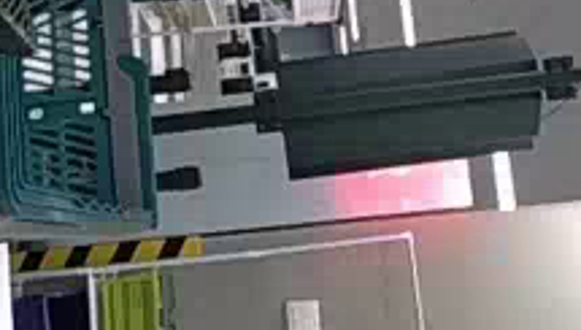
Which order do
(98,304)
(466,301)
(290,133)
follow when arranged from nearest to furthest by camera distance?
(290,133)
(98,304)
(466,301)

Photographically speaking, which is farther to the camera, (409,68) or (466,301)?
(466,301)

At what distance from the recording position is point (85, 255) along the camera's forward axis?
230.1 centimetres

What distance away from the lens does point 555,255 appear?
2.218 metres

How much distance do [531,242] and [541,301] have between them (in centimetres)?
22.3

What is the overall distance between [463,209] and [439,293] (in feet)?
1.217

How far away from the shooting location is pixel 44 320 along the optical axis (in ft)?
5.576

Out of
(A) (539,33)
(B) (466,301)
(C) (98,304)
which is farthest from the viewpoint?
(A) (539,33)

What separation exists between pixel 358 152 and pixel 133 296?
89.7 centimetres

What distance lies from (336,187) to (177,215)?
2.124 feet

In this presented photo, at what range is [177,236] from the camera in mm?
2326

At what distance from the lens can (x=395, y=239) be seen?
6.894 ft

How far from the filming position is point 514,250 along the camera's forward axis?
2.224 m

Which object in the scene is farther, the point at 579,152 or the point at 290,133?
the point at 579,152

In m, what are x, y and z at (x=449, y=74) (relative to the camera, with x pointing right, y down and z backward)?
(0.421, -0.238, -1.587)

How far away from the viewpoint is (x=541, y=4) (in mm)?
3450

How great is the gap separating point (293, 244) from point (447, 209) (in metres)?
0.635

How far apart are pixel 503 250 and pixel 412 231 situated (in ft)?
1.143

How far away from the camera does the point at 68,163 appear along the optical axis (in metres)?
0.595

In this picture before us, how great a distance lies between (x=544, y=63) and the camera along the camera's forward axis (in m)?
1.582

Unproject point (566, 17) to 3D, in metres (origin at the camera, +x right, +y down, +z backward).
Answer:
(1.448, -0.771, -3.179)

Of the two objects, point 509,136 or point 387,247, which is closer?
point 509,136

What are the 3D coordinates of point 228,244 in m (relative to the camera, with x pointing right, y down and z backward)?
(-0.247, 0.317, -2.300)
